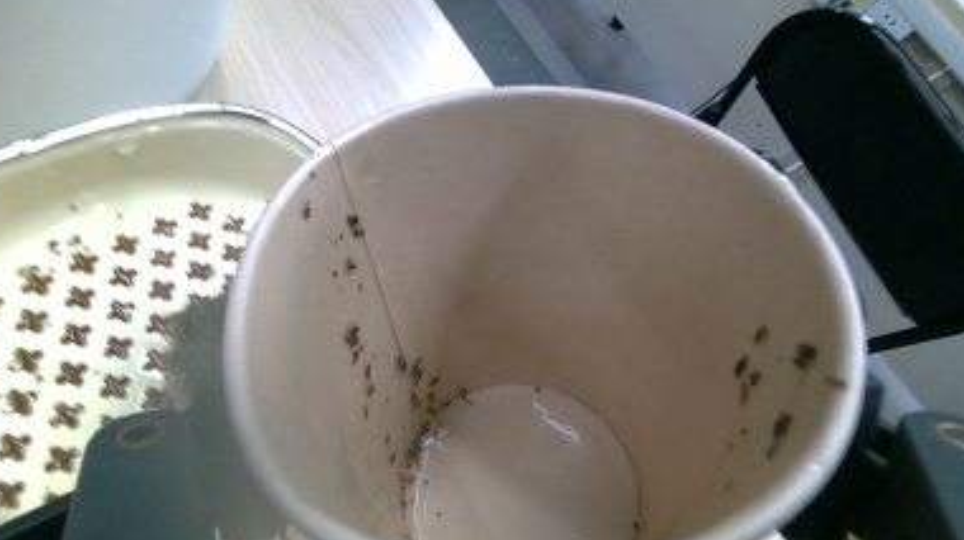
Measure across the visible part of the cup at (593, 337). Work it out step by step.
True span ≈ 7.7 cm
Edge pixels: (224, 337), (863, 337)
Apparent span = 863 − 224 = 639 px
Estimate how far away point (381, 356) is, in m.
0.13
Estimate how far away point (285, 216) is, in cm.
8.0
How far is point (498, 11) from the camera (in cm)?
169.0
